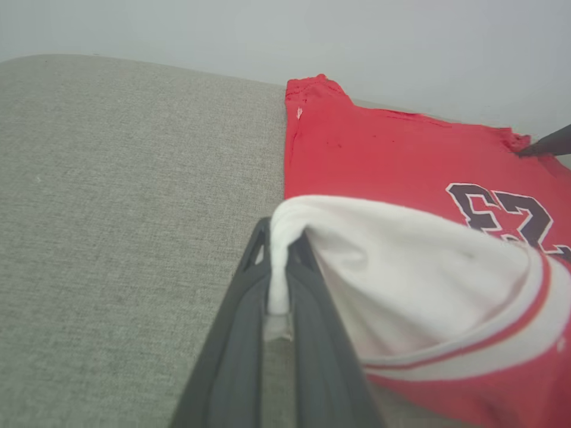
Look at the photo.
Prompt: Farther one, the pale wall at (x=326, y=35) or pixel (x=115, y=117)? Tell me briefly.
Response: That would be the pale wall at (x=326, y=35).

Prompt: Pixel (x=377, y=74) vs pixel (x=110, y=345): is the first one farther from the camera? Reply YES or NO.
Response: YES

Prompt: So how much further back is pixel (x=77, y=141) than pixel (x=272, y=404), then? Tell me briefly.
Response: About 8.9 centimeters.

Prompt: The pale wall at (x=326, y=35) is how far from pixel (x=111, y=279)? Tell me briefly.
Response: 49.2 centimeters

Prompt: how far away is pixel (x=179, y=356) from pixel (x=272, y=404)
Tell me briefly.
Response: The distance is about 4.6 centimeters.

Prompt: How much distance separates the camera from pixel (x=111, y=279)? Tell me briefly.
Response: The depth is 14.6 centimeters.

Prompt: depth from camera for pixel (x=179, y=356)
Tell me briefly.
Response: 13.0 centimeters.

Prompt: Pixel (x=377, y=74) is how far from pixel (x=110, y=345)? Tell me briefly.
Response: ~55.4 centimeters

